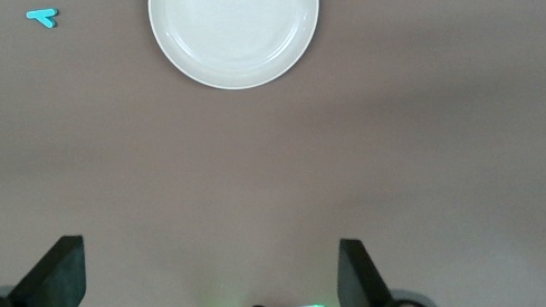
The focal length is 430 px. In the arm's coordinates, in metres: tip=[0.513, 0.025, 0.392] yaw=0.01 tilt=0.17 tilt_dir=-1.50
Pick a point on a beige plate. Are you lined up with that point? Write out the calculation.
Beige plate: pixel (233, 2)
Spot straight below the gripper: (228, 49)
Gap right in the image ≈ 0.008 m
Gap up in the image ≈ 0.057 m
Image right, in the arm's axes = (cos(yaw), sin(yaw)) = (cos(0.01), sin(0.01)) = (1.000, 0.010)
Image up, in the arm's axes = (-sin(yaw), cos(yaw)) = (-0.010, 1.000)
Move = gap right × image right + gap up × image up = 0.008 × (1.000, 0.010) + 0.057 × (-0.010, 1.000) = (0.007, 0.057) m
Goal = tip + move = (0.513, 0.025) + (0.007, 0.057) = (0.520, 0.082) m
Distance to move = √(0.007² + 0.057²) = 0.057 m
Lined up (within 0.02 m)? 0.057 ≥ 0.02, so no
